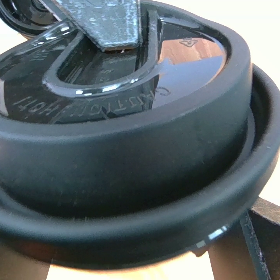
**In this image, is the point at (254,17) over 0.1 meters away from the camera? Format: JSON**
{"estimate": true}

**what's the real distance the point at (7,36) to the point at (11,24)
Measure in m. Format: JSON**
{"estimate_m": 0.099}

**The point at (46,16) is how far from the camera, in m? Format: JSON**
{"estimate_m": 0.221}

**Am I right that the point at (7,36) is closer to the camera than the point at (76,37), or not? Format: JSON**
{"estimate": false}

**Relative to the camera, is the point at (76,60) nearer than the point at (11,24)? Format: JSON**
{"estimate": true}

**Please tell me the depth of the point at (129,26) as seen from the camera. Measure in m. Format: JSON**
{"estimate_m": 0.075}

